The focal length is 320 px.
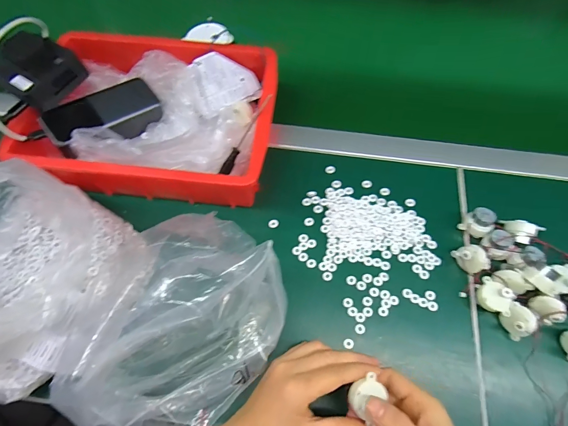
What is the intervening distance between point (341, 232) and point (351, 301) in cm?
8.5

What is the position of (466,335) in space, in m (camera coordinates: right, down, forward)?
(0.209, 0.140, 0.367)

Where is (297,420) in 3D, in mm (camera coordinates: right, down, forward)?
(12, 176, 273)

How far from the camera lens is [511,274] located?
36.6 cm

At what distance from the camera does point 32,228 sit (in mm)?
368

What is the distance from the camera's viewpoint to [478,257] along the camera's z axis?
1.208ft

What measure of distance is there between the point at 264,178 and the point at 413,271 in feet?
0.74

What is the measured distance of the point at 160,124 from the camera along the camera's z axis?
0.41 m

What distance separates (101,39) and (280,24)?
606 millimetres

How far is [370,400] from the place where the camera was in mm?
263

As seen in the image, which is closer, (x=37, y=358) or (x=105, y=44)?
(x=37, y=358)

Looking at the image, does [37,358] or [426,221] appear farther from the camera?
[426,221]

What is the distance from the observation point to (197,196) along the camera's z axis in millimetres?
407

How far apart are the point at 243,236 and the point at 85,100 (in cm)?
24.8

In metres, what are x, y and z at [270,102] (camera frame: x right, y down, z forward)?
(-0.016, -0.131, 0.381)

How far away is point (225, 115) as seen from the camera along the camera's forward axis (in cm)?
41.5

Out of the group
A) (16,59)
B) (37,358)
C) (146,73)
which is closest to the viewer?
(37,358)

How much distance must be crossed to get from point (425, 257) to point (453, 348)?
10.6 centimetres

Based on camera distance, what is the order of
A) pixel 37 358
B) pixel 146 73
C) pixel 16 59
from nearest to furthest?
pixel 37 358 → pixel 16 59 → pixel 146 73

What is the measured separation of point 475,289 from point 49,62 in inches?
21.74

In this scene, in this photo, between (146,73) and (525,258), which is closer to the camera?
(525,258)

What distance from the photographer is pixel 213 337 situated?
0.35 m

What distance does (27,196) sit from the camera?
1.203 ft
